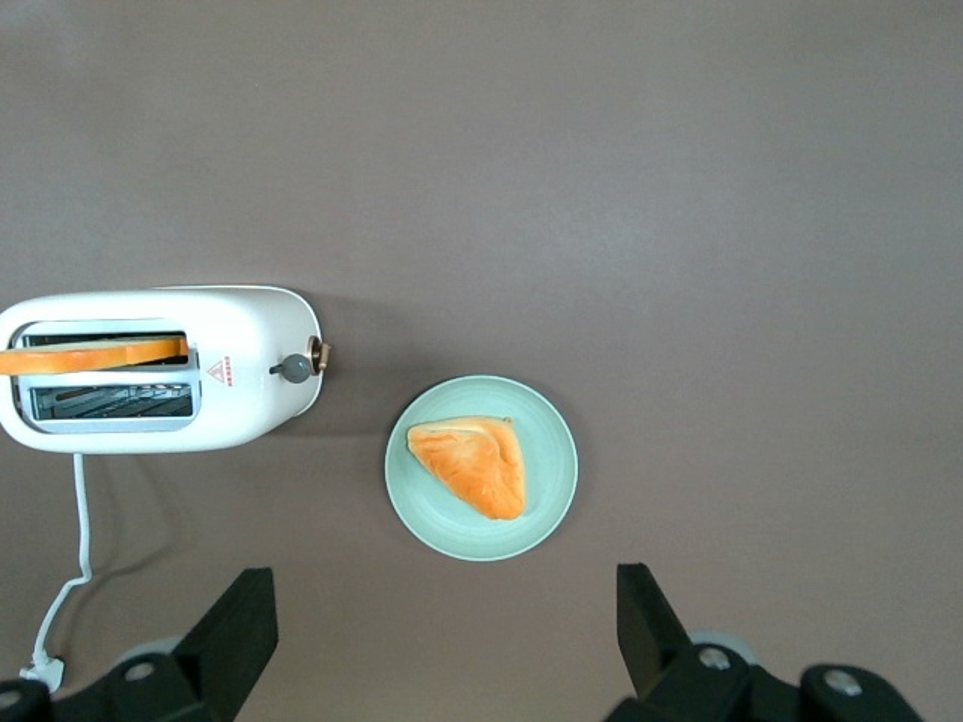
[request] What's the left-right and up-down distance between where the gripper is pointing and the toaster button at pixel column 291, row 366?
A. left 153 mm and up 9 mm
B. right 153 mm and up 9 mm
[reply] A
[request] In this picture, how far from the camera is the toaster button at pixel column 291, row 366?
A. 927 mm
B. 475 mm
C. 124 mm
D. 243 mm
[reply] B
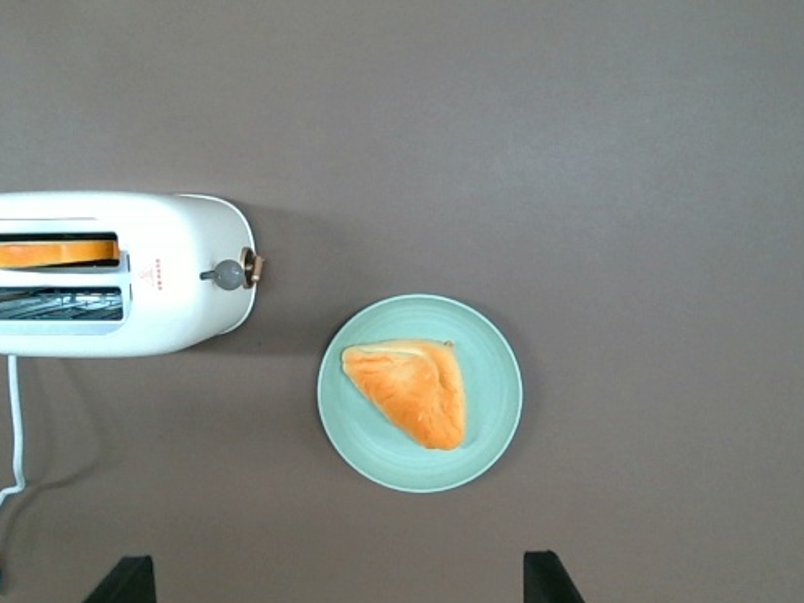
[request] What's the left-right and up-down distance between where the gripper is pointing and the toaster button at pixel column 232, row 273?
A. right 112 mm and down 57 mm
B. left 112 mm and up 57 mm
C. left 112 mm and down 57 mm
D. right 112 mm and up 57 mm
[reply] B
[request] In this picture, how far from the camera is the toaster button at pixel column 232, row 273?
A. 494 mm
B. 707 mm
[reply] A
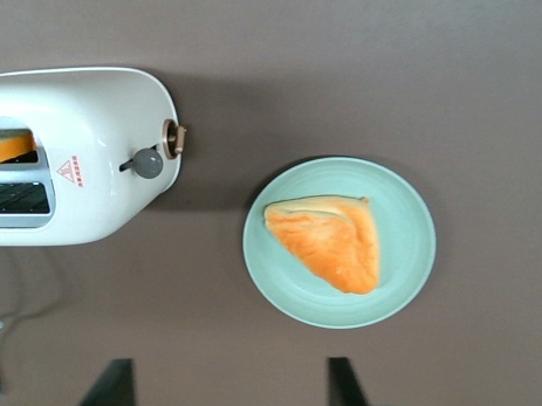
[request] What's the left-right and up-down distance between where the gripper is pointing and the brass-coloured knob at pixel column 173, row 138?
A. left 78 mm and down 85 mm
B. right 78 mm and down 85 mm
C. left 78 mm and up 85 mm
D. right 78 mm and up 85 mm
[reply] C
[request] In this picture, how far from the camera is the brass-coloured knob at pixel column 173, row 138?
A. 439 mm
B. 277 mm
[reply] A
